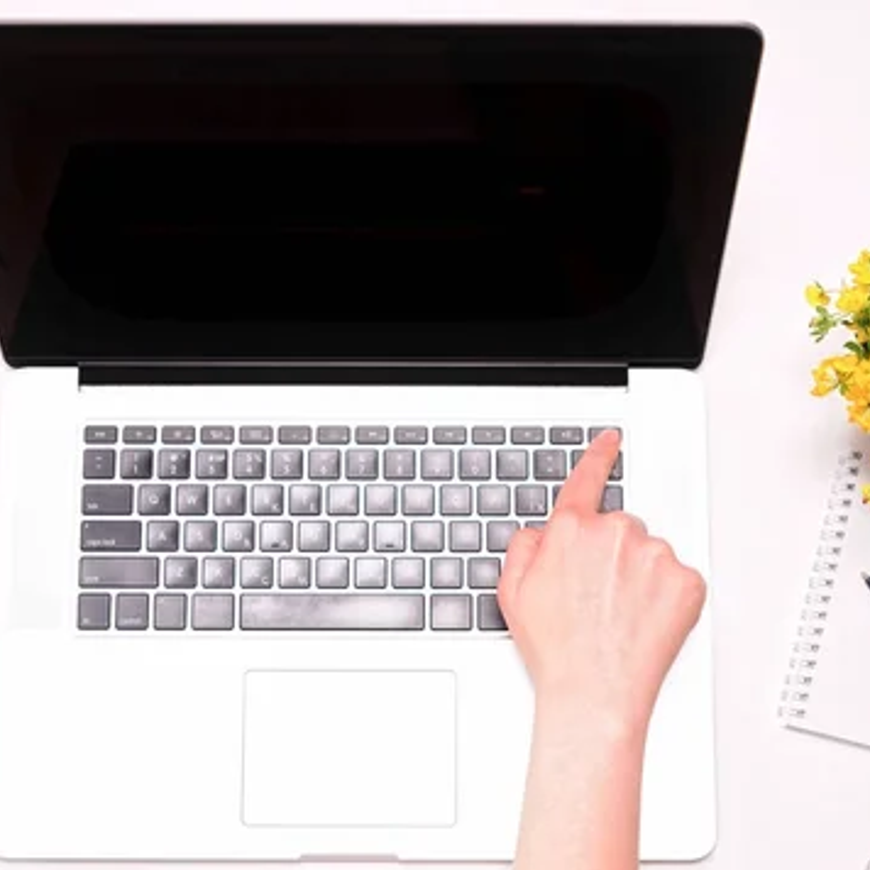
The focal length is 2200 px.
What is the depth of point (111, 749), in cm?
107.4
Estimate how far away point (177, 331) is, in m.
1.09
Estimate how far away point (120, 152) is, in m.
1.00
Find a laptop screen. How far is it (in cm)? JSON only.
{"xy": [345, 186], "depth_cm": 101.6}
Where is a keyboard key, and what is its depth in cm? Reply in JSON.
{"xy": [331, 612], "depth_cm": 108.1}
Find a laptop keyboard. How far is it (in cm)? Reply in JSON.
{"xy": [311, 524], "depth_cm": 108.8}
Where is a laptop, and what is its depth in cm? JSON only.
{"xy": [321, 406], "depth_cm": 110.6}
